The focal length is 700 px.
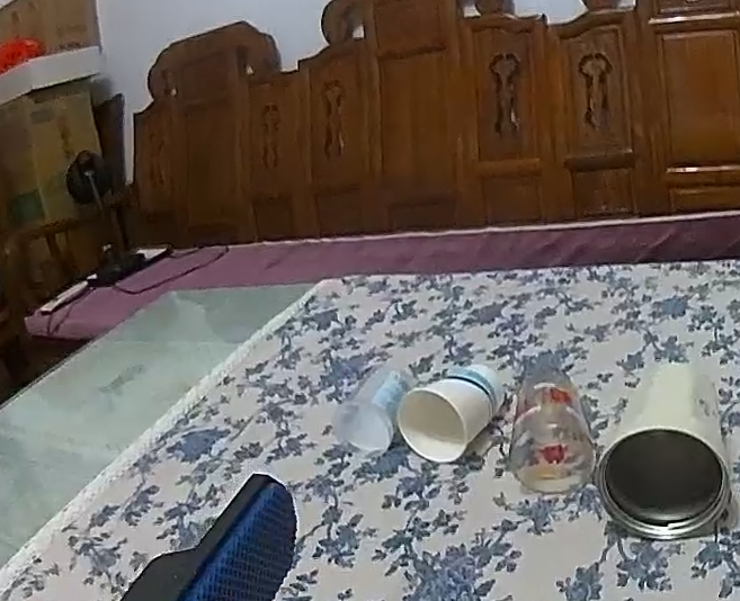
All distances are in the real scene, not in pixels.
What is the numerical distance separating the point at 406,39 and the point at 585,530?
1.50 m

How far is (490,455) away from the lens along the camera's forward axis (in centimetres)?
58.7

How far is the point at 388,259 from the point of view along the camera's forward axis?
1558 millimetres

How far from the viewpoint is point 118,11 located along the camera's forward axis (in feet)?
7.25

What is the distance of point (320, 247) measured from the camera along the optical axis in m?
1.80

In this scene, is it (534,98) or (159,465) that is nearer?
(159,465)

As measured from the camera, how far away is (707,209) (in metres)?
1.40

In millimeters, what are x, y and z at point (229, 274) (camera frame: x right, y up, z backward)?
(-366, 66, -1763)

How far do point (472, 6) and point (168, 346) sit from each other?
3.690ft

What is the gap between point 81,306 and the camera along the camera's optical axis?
177.4 cm

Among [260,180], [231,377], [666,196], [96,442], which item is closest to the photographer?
[96,442]

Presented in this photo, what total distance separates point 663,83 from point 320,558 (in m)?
1.33

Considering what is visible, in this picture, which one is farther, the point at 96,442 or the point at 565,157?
the point at 565,157

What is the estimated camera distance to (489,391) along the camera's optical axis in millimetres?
613

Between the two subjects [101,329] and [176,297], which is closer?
[176,297]

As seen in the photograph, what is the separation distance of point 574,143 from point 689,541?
1270mm

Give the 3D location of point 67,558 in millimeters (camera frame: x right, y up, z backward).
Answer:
(-299, -233, -578)

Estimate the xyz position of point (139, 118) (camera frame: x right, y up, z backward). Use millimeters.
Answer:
(-816, 595, -2229)

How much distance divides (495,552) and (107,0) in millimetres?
2397

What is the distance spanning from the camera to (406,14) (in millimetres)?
1693

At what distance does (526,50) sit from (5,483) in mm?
1413

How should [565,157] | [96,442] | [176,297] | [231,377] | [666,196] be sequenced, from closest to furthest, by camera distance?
[96,442] → [231,377] → [176,297] → [666,196] → [565,157]

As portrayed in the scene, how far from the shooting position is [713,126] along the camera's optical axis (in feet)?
4.50
